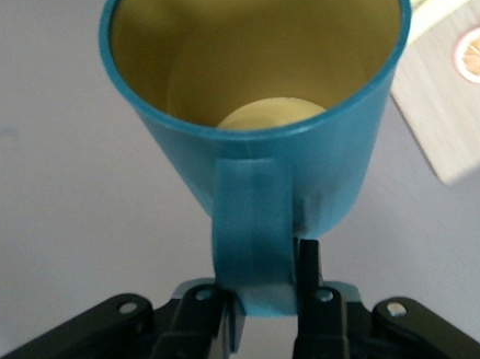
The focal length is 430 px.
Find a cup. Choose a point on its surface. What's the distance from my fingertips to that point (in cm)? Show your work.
Where the fingertips would meet: pixel (273, 280), depth ≈ 16.4 cm
Cup: pixel (254, 32), depth ≈ 16.0 cm
Forward = object depth - fingertip depth = 16.0 - 16.4 = -0.4 cm
Right of the fingertips ≈ -0.7 cm
Down from the fingertips ≈ -9.5 cm
Total distance = √(forward² + right² + down²) = √((-0.4)² + (-0.7)² + (-9.5)²) = 9.5 cm
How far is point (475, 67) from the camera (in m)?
0.439
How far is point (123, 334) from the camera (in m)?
0.104
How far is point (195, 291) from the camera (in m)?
0.121
